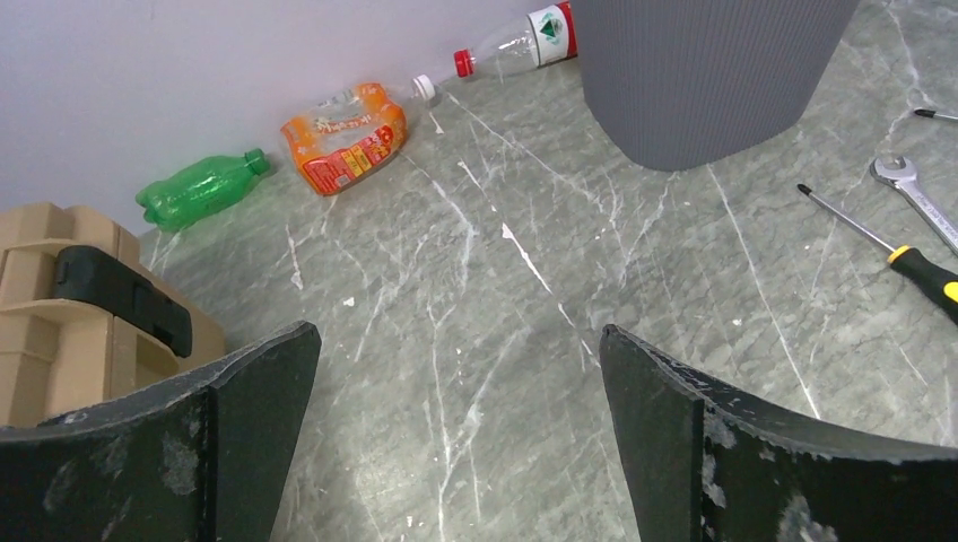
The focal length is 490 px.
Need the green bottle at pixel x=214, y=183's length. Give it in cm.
16 cm

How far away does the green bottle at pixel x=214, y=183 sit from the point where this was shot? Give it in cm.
61 cm

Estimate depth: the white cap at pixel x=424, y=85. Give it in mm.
603 mm

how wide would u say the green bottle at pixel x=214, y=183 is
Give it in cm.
6 cm

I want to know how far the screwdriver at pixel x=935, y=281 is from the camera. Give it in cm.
36 cm

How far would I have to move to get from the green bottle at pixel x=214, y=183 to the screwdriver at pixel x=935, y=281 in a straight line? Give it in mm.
730 mm

